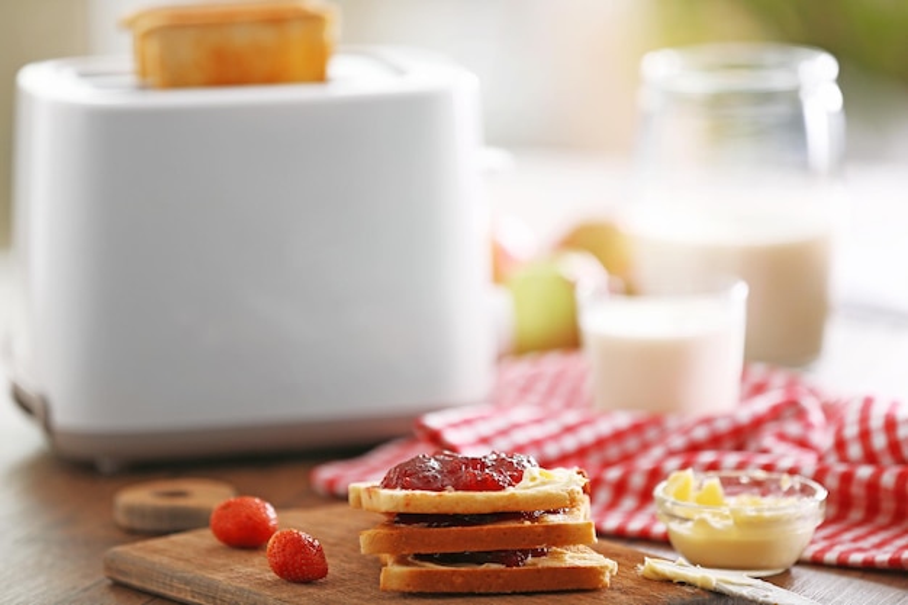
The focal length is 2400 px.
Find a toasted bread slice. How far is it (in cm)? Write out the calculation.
Position in the image: (504, 578)
Opposite edges: (382, 578), (617, 569)
Apparent size = √((617 - 382)² + (578 - 569)²) = 235 px
Physical size ≈ 10.0 cm
Distance from the camera = focal length · physical size / apparent size = 2400 · 10.0 / 235 = 102.1 cm
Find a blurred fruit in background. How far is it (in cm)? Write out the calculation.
Position in the image: (549, 301)
Opposite edges: (521, 353), (573, 253)
Apparent size = √((573 - 521)² + (353 - 253)²) = 113 px
Physical size ≈ 7.1 cm
Distance from the camera = focal length · physical size / apparent size = 2400 · 7.1 / 113 = 150.8 cm
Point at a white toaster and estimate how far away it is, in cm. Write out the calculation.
Position in the image: (247, 257)
Opposite edges: (25, 283), (486, 231)
Apparent size = √((486 - 25)² + (283 - 231)²) = 464 px
Physical size ≈ 24.1 cm
Distance from the camera = focal length · physical size / apparent size = 2400 · 24.1 / 464 = 124.7 cm
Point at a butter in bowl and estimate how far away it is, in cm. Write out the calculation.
Position in the image: (740, 518)
Opposite edges: (657, 512), (821, 521)
Apparent size = √((821 - 657)² + (521 - 512)²) = 164 px
Physical size ≈ 7.4 cm
Distance from the camera = focal length · physical size / apparent size = 2400 · 7.4 / 164 = 108.3 cm
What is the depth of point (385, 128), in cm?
124.5
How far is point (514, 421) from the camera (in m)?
1.279
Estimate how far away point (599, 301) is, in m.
1.380
